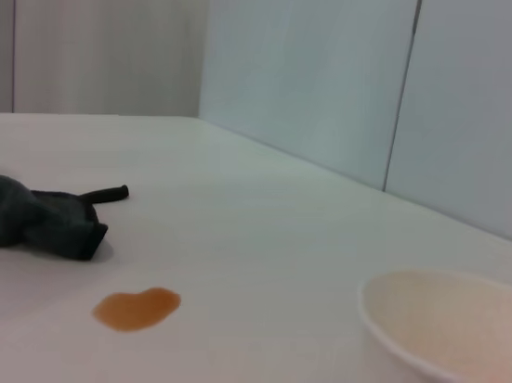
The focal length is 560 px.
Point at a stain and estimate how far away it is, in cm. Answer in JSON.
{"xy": [126, 312], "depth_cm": 31.7}
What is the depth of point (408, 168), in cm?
60.2
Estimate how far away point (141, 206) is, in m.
0.48
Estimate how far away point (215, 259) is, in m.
0.40
